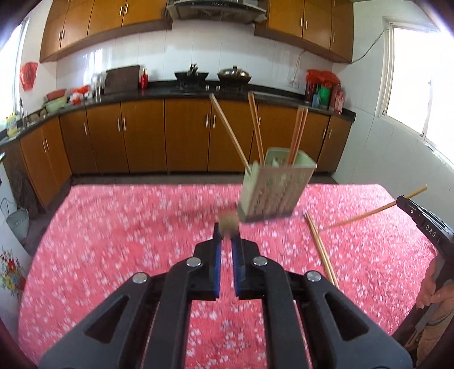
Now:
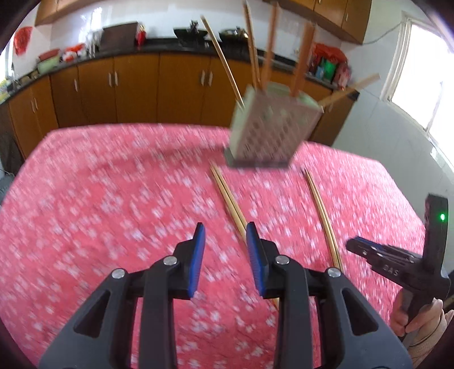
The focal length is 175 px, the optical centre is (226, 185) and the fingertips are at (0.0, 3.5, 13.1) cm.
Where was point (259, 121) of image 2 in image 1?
[264, 187]
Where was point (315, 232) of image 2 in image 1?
[315, 268]
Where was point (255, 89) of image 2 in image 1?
[260, 164]
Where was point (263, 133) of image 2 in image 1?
[268, 195]
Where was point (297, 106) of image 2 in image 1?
[294, 169]
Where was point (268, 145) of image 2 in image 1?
[273, 203]
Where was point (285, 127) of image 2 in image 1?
[286, 187]
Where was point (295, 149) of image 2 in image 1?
[296, 201]
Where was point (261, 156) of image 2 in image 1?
[268, 211]
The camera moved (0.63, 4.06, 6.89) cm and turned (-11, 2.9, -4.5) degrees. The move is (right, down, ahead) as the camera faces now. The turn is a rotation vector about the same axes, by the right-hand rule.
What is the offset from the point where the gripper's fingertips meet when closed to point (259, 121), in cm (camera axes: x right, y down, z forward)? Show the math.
Match in image 1: (264, 187)
Lens distortion: too large to triangulate
Estimated depth ≈ 23.8 cm
Right of the camera ≈ 4.8 cm
Down from the camera ≈ -9.3 cm
Offset = (right, down, depth) - fingertips = (4.8, -9.3, 23.8) - (0.0, 3.5, 13.1) = (4.8, -12.8, 10.7) cm
Would the fingertips close on that exact spot? no
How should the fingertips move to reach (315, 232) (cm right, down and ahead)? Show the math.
Match in image 1: (315, 268)
Lens distortion: too large to triangulate
Estimated depth ≈ 23.7 cm
Right of the camera ≈ 13.7 cm
Down from the camera ≈ 7.2 cm
Offset = (right, down, depth) - fingertips = (13.7, 7.2, 23.7) - (0.0, 3.5, 13.1) = (13.7, 3.7, 10.6) cm
Would the fingertips close on that exact spot? no
